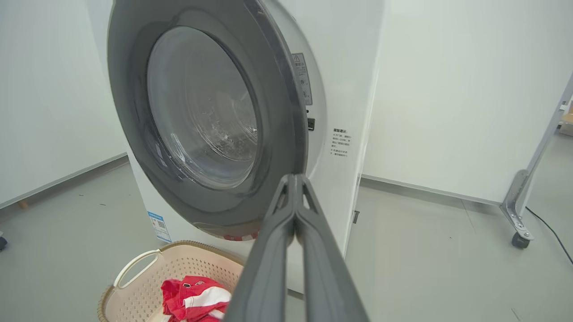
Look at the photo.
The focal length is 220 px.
point [466, 163] depth from viewpoint:
0.785 m
point [506, 165] depth (from camera):
0.738 m
spatial distance point [506, 165] to point [49, 199]:
1.736 m
point [49, 199] depth from viewpoint:
0.852 m
point [167, 222] depth value:
0.603 m
point [74, 134] distance from lens:
0.882 m
line length point [466, 163] to point [167, 222]:
1.014 m
3D dist point [74, 134] to point [217, 285]:
0.924 m
